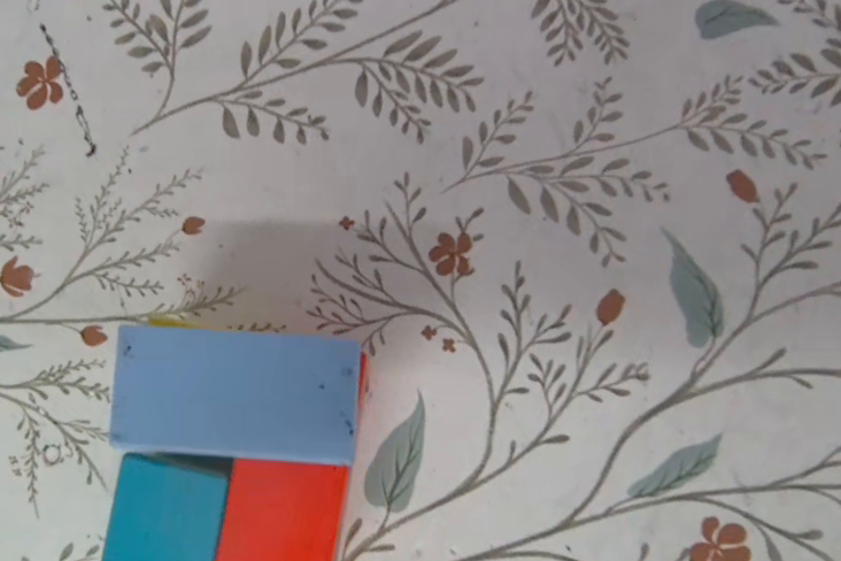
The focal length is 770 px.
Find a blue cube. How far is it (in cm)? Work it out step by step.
Pixel: (172, 493)
Edge pixels: (111, 511), (221, 529)
Span in pixels = √((221 − 111)² + (529 − 511)²) = 111 px
Actual span ≈ 2.9 cm
Distance = focal length × actual span / span in pixels = 770 × 2.9 / 111 = 20.1 cm
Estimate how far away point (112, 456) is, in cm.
23.4
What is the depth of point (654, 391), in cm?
22.0
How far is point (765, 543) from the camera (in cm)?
21.2
